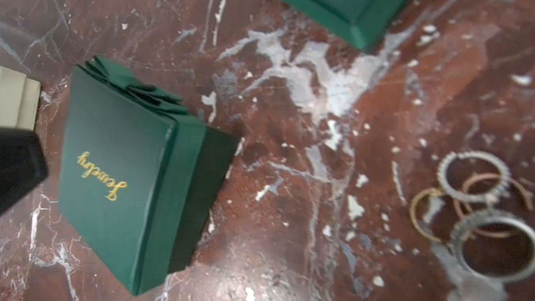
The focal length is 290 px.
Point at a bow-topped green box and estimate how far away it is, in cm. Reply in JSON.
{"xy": [125, 180], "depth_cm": 13.4}
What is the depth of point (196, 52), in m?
0.180
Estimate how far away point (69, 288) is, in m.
0.241
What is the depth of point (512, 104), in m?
0.101
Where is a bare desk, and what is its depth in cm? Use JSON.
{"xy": [280, 300], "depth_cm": 14.2}
